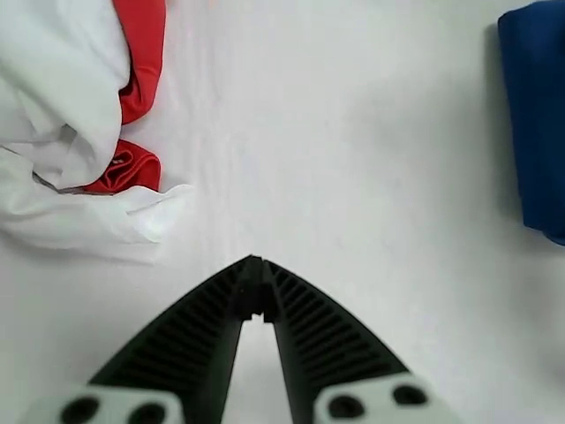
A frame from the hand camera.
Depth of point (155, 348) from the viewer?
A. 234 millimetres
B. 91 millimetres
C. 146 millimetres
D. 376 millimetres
B.

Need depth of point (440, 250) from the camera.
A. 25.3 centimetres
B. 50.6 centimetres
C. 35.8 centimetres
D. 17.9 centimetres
A.

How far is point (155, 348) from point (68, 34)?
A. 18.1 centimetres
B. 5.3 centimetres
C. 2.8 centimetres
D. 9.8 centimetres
A.

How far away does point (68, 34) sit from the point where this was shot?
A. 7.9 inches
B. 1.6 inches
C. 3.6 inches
A.

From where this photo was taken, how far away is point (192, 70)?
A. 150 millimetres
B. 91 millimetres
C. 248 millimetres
C.

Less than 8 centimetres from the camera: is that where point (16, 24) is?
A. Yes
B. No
B.

